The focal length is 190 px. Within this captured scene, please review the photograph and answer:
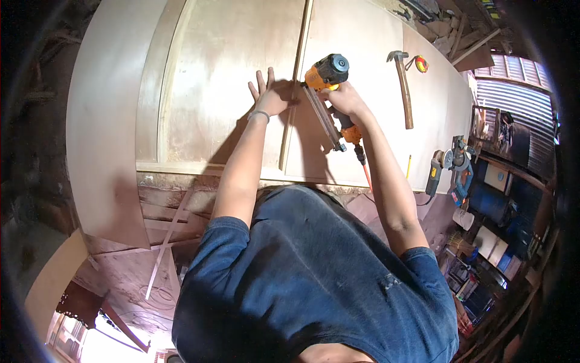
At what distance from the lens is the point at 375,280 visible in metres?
0.21

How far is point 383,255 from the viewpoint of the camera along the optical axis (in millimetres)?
290

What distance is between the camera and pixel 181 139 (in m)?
0.52

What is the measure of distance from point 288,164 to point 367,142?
29.8cm

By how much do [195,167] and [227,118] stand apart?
0.18m

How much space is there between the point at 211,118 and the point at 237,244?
16.55 inches

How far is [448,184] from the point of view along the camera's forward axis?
2.741 feet

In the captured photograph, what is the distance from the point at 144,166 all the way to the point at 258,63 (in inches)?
19.18

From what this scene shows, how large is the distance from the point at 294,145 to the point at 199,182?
0.37m

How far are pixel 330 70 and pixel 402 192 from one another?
0.27 meters

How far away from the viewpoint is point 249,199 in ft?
1.14

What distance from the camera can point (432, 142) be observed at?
2.309ft

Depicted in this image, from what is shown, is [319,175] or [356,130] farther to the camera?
[319,175]

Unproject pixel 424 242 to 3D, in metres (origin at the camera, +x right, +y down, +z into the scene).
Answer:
(0.259, 0.103, 0.257)

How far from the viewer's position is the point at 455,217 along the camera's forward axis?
1.96 metres

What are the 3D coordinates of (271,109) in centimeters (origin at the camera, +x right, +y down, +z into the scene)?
(-3.2, -20.7, 46.9)

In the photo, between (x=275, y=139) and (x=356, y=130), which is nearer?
(x=356, y=130)

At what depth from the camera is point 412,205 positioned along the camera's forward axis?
0.30 m

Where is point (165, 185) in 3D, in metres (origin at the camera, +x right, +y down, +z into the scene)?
(-0.449, -0.006, 0.602)

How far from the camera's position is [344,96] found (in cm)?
32.9
